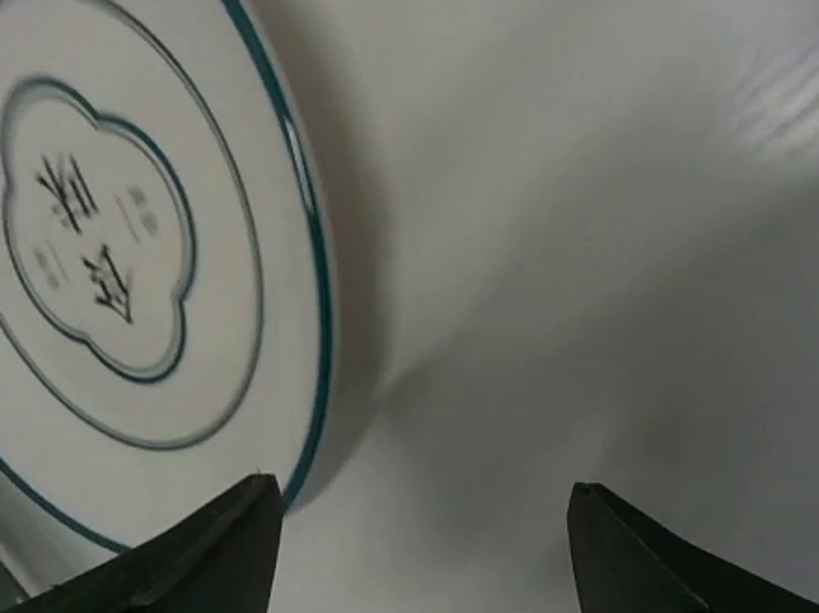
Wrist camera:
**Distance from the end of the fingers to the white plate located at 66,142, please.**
about 0.149 m

